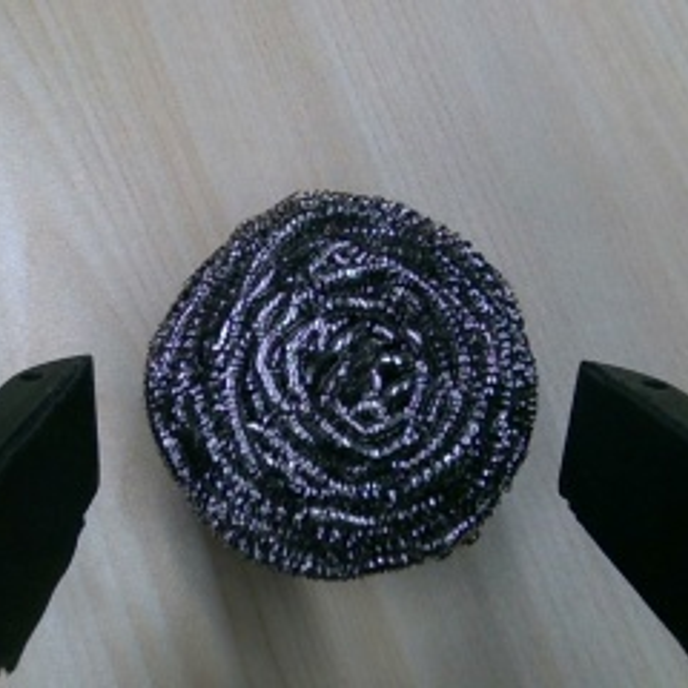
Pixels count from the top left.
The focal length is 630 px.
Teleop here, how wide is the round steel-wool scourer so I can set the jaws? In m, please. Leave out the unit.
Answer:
0.057
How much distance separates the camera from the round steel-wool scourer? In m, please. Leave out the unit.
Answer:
0.088
